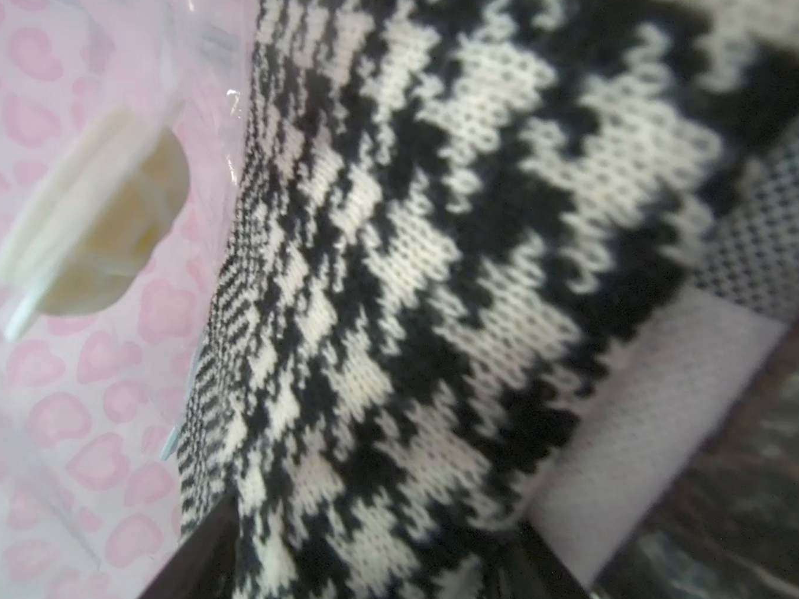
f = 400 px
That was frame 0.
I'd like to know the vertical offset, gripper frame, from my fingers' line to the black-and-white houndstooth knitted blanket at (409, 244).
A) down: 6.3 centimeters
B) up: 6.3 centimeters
B) up: 6.3 centimeters
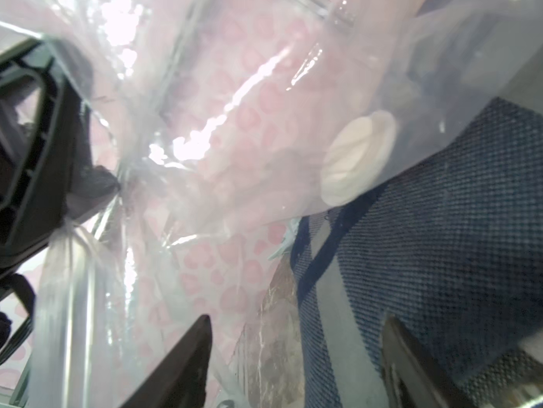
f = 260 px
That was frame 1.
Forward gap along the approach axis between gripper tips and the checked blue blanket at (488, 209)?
2.3 centimeters
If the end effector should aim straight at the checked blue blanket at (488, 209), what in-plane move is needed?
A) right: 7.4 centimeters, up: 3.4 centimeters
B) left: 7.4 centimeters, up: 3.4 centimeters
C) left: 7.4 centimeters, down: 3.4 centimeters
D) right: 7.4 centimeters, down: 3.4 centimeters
A) right: 7.4 centimeters, up: 3.4 centimeters
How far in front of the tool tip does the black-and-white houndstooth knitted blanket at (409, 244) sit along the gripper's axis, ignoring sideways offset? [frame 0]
0.5 centimeters
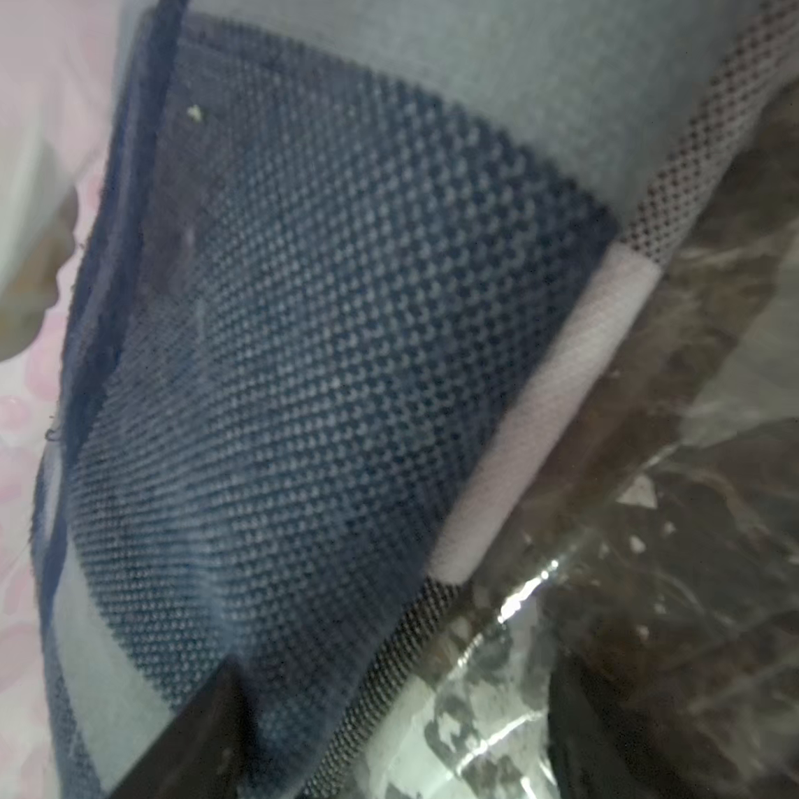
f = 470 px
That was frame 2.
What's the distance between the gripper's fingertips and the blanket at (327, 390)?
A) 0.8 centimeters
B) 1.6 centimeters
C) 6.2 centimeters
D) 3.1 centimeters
C) 6.2 centimeters
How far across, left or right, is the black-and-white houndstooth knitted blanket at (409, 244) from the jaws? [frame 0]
Right: 0.9 centimeters
